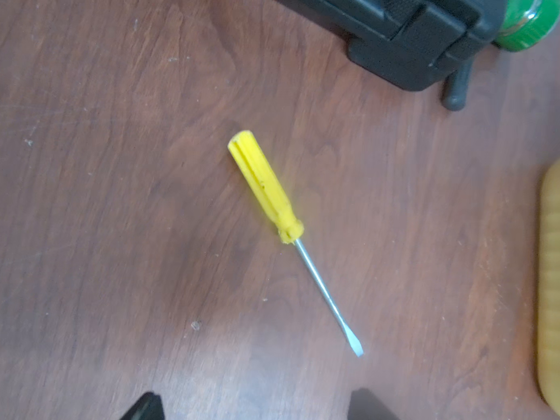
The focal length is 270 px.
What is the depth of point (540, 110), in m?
0.258
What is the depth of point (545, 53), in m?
0.263
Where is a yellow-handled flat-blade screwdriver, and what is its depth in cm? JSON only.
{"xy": [247, 153], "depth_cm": 16.1}
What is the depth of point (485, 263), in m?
0.232
